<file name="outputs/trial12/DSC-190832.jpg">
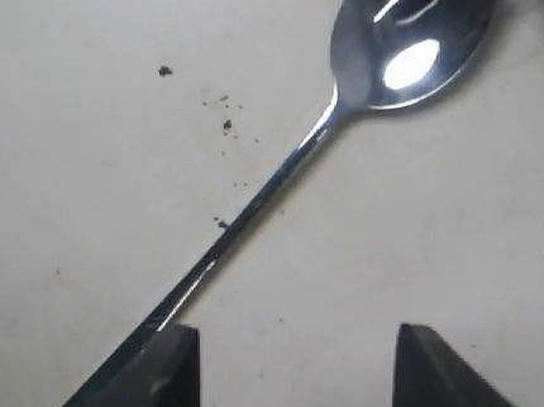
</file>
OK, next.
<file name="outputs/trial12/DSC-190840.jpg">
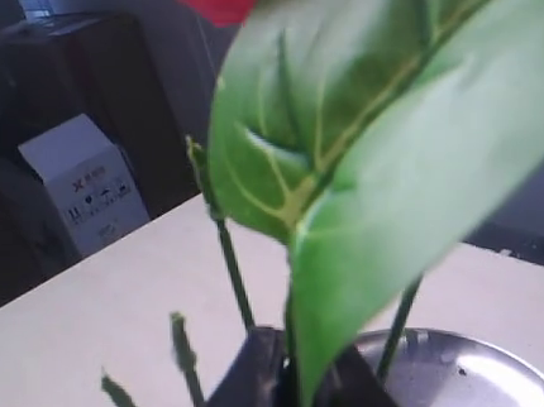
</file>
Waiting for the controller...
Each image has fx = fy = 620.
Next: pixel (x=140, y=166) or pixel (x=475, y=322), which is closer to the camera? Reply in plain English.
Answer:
Going with pixel (x=475, y=322).
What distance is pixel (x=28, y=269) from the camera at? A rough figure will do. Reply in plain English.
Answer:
Maybe 180 centimetres.
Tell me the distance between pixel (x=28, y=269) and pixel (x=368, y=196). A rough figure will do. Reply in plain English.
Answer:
Around 186 centimetres, point to point.
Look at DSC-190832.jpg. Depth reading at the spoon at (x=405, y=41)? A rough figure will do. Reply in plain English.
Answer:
Approximately 18 centimetres.
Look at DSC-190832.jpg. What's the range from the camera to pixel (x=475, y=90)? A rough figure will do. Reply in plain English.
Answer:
Its depth is about 18 centimetres.
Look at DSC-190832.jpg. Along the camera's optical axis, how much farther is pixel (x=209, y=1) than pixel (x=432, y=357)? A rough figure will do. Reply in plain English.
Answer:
That's about 9 centimetres.
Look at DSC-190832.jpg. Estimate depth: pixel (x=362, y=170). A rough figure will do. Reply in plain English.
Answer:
Around 18 centimetres.
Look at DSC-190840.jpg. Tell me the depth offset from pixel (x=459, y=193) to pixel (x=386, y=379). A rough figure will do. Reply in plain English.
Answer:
43 centimetres behind.
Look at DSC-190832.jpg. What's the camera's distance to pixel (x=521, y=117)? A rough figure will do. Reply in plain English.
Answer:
About 18 centimetres from the camera.
